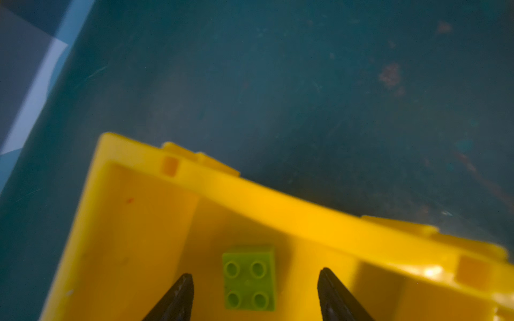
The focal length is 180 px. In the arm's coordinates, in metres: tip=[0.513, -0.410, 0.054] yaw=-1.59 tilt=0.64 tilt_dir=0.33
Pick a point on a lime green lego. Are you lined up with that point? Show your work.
Lime green lego: at (249, 262)
Where the gripper would land if lowered vertically: (258, 267)
Offset right in the picture ≈ -0.006 m
Offset up in the picture ≈ 0.002 m
Picture right, in the arm's axes = (cos(yaw), sin(yaw)) = (cos(-1.59), sin(-1.59)) = (-0.019, -1.000)
Picture up, in the arm's axes = (-sin(yaw), cos(yaw)) = (1.000, -0.019)
Move = offset right × picture right + offset up × picture up = -0.006 × (-0.019, -1.000) + 0.002 × (1.000, -0.019) = (0.002, 0.006) m
New position = tip + move = (0.513, -0.410) + (0.002, 0.006) = (0.515, -0.404) m
Length of the move = √(0.002² + 0.006²) = 0.006 m
Lined up (within 0.02 m)? 0.006 < 0.02, so yes
